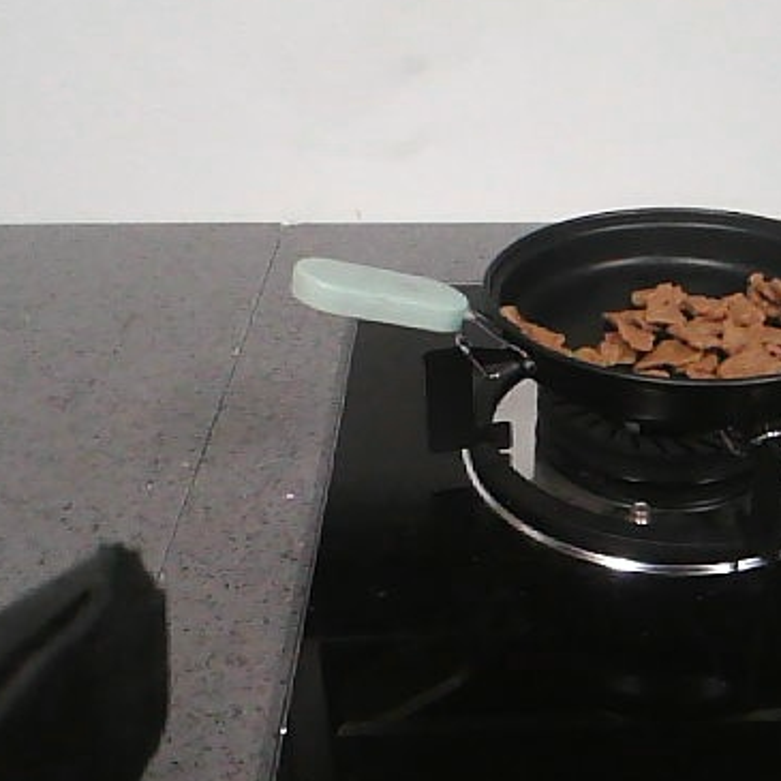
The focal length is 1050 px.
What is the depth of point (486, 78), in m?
0.657
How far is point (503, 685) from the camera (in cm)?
36.2
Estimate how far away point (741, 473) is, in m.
0.427
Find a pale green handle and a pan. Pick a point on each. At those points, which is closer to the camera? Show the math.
Pale green handle: pixel (341, 287), depth ≈ 35.9 cm
Pan: pixel (574, 270), depth ≈ 48.4 cm
Depths: 35.9 < 48.4
Closer: pale green handle
